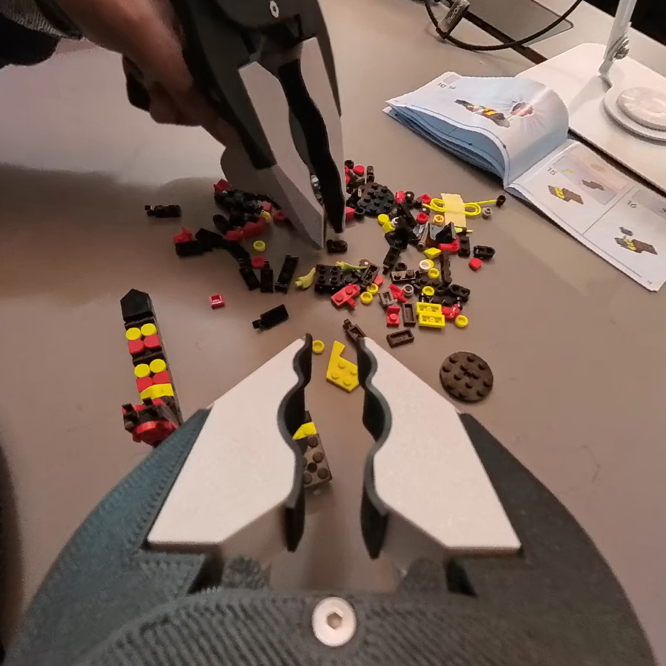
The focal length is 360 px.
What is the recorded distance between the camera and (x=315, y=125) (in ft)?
0.75

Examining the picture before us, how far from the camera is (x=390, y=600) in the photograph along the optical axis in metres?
0.05

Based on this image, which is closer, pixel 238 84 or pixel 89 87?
pixel 238 84

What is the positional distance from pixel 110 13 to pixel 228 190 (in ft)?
0.35

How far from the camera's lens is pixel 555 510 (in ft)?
0.22

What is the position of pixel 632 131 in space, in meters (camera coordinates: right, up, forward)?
(0.280, 0.183, 0.358)

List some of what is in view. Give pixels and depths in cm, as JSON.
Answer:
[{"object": "brown round plate", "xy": [466, 376], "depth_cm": 21.5}]

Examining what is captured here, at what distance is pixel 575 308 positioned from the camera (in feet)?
0.82

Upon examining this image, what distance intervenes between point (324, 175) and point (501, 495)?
221 millimetres

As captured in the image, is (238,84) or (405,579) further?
(238,84)

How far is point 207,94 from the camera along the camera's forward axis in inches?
7.13

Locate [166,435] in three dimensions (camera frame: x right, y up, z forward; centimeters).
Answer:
(-7.7, -4.9, 16.5)

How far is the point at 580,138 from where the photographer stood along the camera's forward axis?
357 mm

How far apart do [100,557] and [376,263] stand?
0.750 ft

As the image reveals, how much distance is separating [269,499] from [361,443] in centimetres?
13.1

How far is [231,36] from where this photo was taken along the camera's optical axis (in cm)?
17.6

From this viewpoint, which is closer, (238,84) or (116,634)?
(116,634)

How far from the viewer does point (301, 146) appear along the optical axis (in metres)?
0.24
